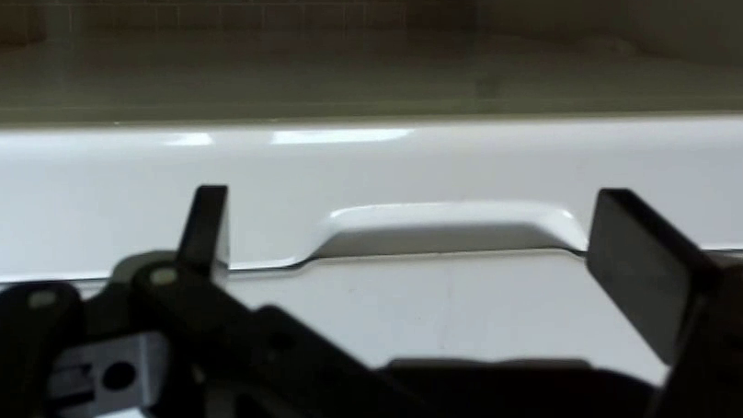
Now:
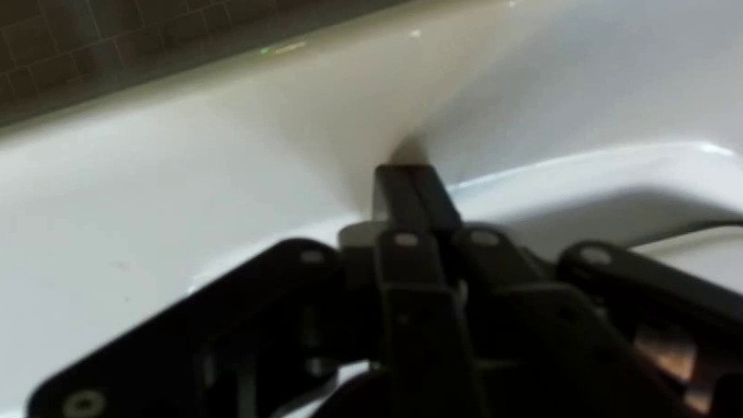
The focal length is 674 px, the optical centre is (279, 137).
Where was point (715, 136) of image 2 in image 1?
[567, 208]
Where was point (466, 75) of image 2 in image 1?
[478, 155]
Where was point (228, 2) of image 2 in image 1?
[181, 6]
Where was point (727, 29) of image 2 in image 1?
[583, 165]
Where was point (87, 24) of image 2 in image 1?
out of view
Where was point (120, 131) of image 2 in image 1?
[318, 138]
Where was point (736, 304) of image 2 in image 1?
on the gripper
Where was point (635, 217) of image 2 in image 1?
[525, 237]
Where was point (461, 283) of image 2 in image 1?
on the gripper
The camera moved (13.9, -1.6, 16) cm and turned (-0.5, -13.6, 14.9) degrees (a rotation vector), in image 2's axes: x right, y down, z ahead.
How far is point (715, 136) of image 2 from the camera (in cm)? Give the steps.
Match in image 1: (567, 208)
Lens distortion: small
Without the rotation = (567, 208) rotated by (0.5, 13.6, -14.9) degrees = (790, 102)
Shift in x = 790 − 715 = 75 px
Pixels from centre = 790 − 279 = 511 px
Depth = (focal length × move right − pixels from centre × move ahead) ÷ shift = (674 × 13.9 − 511 × 16) ÷ 75 = (9368.6 − 8176) ÷ 75 = 1192.6 ÷ 75 = 15.9 cm
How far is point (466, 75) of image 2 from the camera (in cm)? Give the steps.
Match in image 1: (478, 155)
Lens distortion: small
Without the rotation = (478, 155) rotated by (0.5, 13.6, -14.9) degrees = (664, 71)
Shift in x = 664 − 466 = 198 px
Pixels from centre = 664 − 279 = 385 px
Depth = (focal length × move right − pixels from centre × move ahead) ÷ shift = (674 × 13.9 − 385 × 16) ÷ 198 = (9368.6 − 6160) ÷ 198 = 3208.6 ÷ 198 = 16.2 cm
